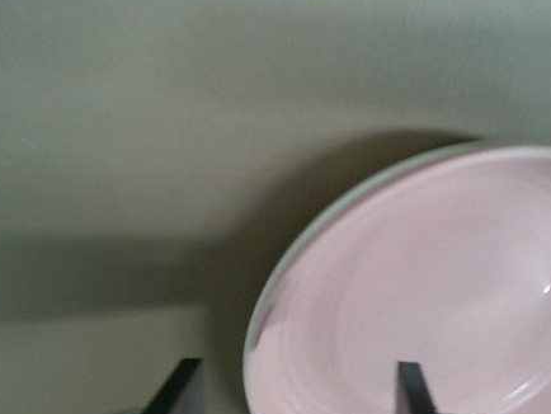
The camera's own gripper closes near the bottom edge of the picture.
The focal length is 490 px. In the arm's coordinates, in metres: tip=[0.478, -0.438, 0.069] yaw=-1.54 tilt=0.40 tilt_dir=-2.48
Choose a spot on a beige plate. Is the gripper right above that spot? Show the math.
Beige plate: at (329, 215)
Spot straight below the gripper: (279, 326)
Offset right in the picture ≈ 0.022 m
Offset up in the picture ≈ 0.049 m
Picture right, in the arm's axes = (cos(yaw), sin(yaw)) = (cos(-1.54), sin(-1.54)) = (0.031, -1.000)
Picture up, in the arm's axes = (-sin(yaw), cos(yaw)) = (1.000, 0.031)
Move = offset right · picture right + offset up · picture up = 0.022 · (0.031, -1.000) + 0.049 · (1.000, 0.031) = (0.050, -0.020) m
Target = tip + move = (0.478, -0.438) + (0.050, -0.020) = (0.528, -0.458) m
Length of the move = √(0.050² + (-0.020)²) = 0.054 m
Lined up (within 0.02 m)? 0.054 ≥ 0.02, so no
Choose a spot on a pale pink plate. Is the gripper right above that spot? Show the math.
Pale pink plate: at (479, 299)
Spot straight below the gripper: (279, 326)
Offset right in the picture ≈ 0.097 m
Offset up in the picture ≈ -0.009 m (measured parallel to the ground, though from here the point appears above the landing spot)
Picture right, in the arm's axes = (cos(yaw), sin(yaw)) = (cos(-1.54), sin(-1.54)) = (0.031, -1.000)
Picture up, in the arm's axes = (-sin(yaw), cos(yaw)) = (1.000, 0.031)
Move = offset right · picture right + offset up · picture up = 0.097 · (0.031, -1.000) + (-0.009) · (1.000, 0.031) = (-0.006, -0.097) m
Target = tip + move = (0.478, -0.438) + (-0.006, -0.097) = (0.472, -0.535) m
Length of the move = √((-0.006)² + (-0.097)²) = 0.097 m
Lined up (within 0.02 m)? 0.097 ≥ 0.02, so no
